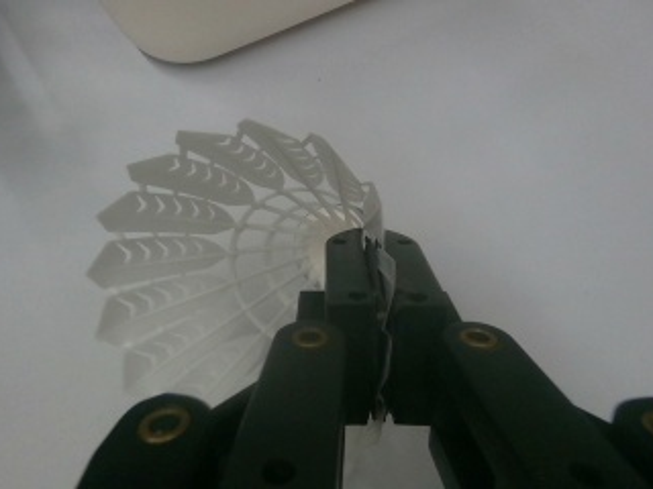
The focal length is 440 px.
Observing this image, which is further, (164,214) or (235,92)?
(235,92)

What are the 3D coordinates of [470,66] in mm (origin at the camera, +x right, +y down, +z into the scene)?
(71, -88, 218)

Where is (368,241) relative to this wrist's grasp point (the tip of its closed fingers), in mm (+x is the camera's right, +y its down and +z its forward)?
(3, -9, 4)

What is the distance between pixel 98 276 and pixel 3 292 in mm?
38

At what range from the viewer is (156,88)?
8.03 inches

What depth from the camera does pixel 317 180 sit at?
6.28 inches

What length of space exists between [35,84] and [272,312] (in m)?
0.161

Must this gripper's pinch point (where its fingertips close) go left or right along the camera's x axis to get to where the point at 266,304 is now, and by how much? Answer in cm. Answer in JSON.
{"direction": "left", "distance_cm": 2.8}

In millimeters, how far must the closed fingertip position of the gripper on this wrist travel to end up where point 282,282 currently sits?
46

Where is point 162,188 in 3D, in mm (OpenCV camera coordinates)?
(-55, -19, 147)

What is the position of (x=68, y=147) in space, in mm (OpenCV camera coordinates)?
(-110, -41, 187)

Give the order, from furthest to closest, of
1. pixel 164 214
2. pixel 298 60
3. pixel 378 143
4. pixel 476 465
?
1. pixel 298 60
2. pixel 378 143
3. pixel 164 214
4. pixel 476 465

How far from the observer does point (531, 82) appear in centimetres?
21.5

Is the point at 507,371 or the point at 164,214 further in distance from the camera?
the point at 164,214

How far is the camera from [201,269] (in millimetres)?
152

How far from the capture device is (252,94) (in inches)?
8.03

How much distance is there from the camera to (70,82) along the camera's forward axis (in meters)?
0.204

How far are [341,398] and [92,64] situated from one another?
216mm

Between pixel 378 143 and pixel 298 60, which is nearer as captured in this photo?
pixel 378 143

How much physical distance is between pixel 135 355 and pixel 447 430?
0.105m

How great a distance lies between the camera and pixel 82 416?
0.139m

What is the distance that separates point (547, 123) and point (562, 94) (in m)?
0.022

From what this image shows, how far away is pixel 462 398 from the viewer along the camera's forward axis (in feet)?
0.210

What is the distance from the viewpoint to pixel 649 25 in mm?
238

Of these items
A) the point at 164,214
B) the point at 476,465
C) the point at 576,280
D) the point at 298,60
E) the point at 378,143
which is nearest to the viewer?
the point at 476,465

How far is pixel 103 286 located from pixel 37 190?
0.191 ft

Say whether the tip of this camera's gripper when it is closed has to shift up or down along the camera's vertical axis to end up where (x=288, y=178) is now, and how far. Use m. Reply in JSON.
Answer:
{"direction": "up", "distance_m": 0.032}
